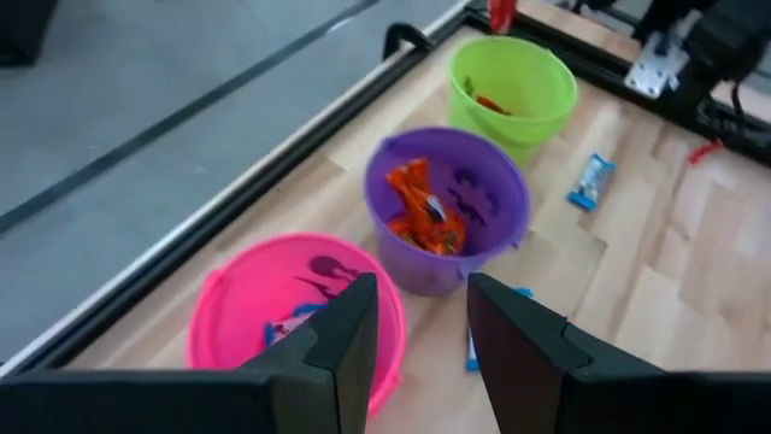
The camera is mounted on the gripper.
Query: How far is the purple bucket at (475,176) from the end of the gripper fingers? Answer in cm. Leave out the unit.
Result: 31.5
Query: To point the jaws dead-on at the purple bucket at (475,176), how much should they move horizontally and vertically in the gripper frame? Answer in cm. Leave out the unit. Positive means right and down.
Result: 7.9, 4.0
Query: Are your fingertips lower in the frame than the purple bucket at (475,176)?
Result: yes
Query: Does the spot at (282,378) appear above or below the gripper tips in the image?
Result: below
